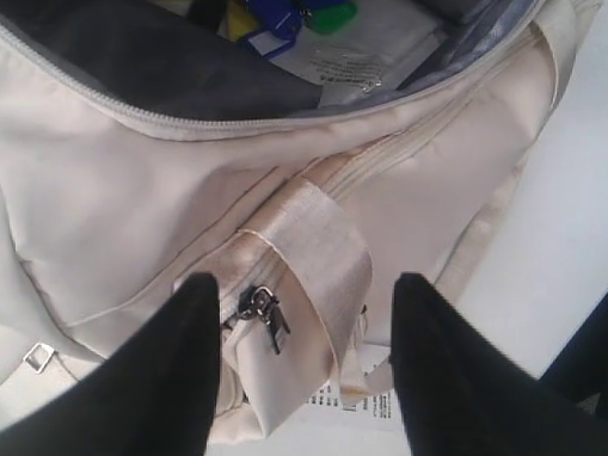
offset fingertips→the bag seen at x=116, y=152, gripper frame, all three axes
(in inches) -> Left by 2.2 inches, up by 0.5 inches and forward by 2.5 inches
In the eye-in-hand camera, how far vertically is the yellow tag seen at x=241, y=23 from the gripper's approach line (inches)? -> Up by 0.8 inches
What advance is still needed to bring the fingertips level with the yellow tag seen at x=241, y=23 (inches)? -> 11.0 inches
